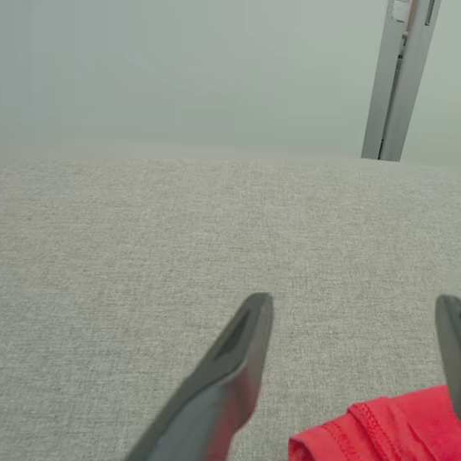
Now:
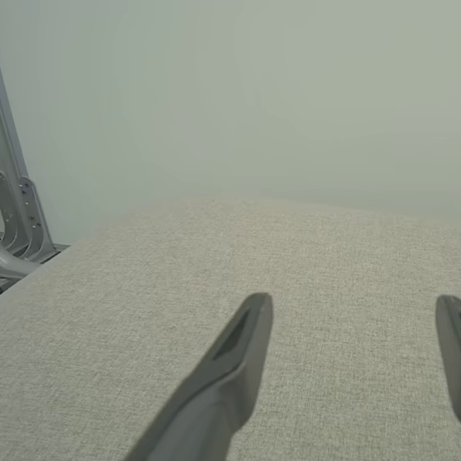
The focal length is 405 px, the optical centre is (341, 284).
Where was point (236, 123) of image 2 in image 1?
[51, 29]
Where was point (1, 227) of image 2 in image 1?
out of view
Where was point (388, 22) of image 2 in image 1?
out of view
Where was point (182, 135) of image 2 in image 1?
out of view
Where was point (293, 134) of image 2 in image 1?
[132, 43]
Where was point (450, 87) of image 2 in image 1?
out of view
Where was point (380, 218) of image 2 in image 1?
[234, 159]
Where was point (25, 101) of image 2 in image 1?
out of view
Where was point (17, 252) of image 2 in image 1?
out of view
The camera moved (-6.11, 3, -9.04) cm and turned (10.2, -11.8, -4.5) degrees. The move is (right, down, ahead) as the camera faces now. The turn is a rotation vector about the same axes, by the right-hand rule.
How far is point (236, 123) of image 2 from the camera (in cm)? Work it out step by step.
In image 1: (51, 29)
Lens distortion: too large to triangulate
Depth ≈ 79.6 cm
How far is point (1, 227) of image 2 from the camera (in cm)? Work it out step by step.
In image 1: out of view, so can't triangulate
Depth ≈ 94.2 cm
